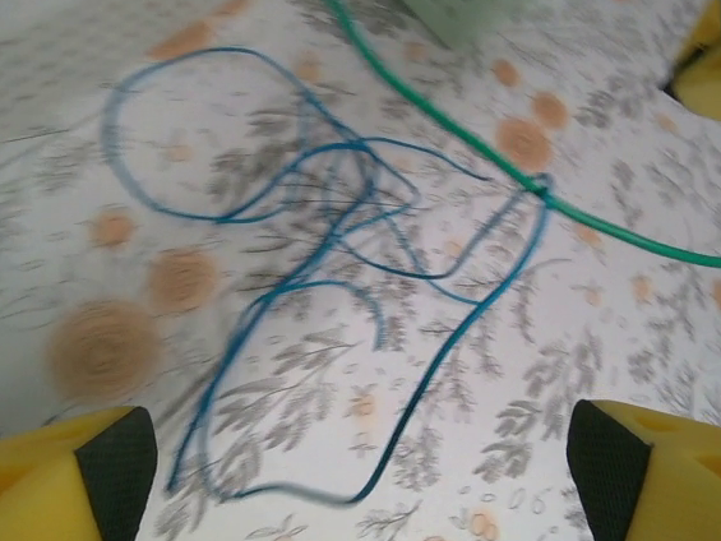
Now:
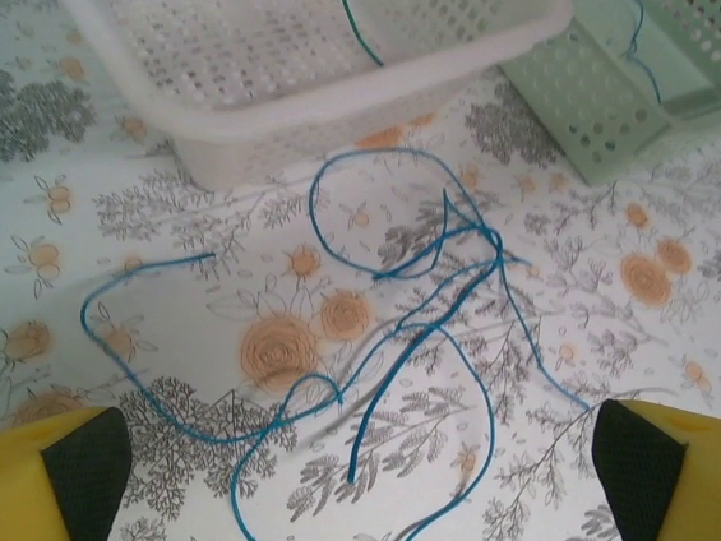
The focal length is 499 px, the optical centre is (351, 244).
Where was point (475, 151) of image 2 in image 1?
[308, 33]
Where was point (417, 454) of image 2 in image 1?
[306, 417]
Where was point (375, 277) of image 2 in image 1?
[213, 223]
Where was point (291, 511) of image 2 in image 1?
[164, 535]
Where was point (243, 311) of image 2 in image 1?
[41, 315]
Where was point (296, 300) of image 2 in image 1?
[113, 279]
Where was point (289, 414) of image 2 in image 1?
hidden
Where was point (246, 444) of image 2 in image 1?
hidden
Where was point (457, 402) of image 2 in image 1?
[340, 343]
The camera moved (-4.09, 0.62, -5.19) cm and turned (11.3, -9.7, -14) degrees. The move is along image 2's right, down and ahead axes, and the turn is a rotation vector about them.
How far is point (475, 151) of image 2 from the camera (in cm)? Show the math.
Match in image 1: (308, 33)
Lens distortion: small
Corrected for the turn = (308, 33) rotated by (-11.3, 9.7, 14) degrees = (430, 146)
Parallax in x = 430 - 475 = -45 px
Pixels from centre = 430 - 351 = 79 px
Depth = (focal length × move right - pixels from centre × move ahead) / parallax = (499 × (-4.09) - 79 × (-5.19)) / (-45) = (-2040.91 - (-410.01)) / (-45) = -1630.9 / (-45) = 36.2 cm
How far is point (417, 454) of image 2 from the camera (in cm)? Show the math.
Match in image 1: (306, 417)
Lens distortion: small
Corrected for the turn = (306, 417) rotated by (-11.3, 9.7, 14) degrees = (333, 527)
Parallax in x = 333 - 417 = -84 px
Pixels from centre = 333 - 351 = -18 px
Depth = (focal length × move right - pixels from centre × move ahead) / parallax = (499 × (-4.09) - (-18) × (-5.19)) / (-84) = (-2040.91 - 93.42) / (-84) = -2134.33 / (-84) = 25.4 cm
